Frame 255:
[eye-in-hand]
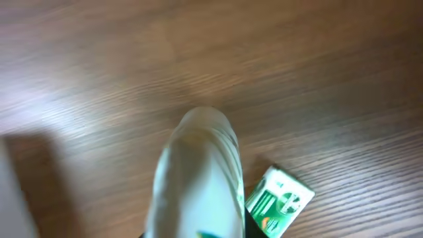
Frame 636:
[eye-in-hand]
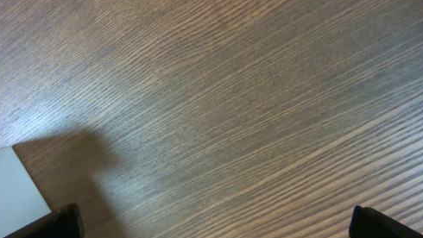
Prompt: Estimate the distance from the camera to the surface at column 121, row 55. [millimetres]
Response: around 256 millimeters

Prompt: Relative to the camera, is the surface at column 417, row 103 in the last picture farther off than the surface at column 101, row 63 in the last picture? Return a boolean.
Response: false

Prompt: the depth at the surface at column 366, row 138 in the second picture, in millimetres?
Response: around 227 millimeters

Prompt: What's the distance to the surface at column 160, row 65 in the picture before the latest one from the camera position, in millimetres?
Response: around 253 millimeters

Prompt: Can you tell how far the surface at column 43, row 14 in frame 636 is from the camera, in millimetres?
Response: around 265 millimeters

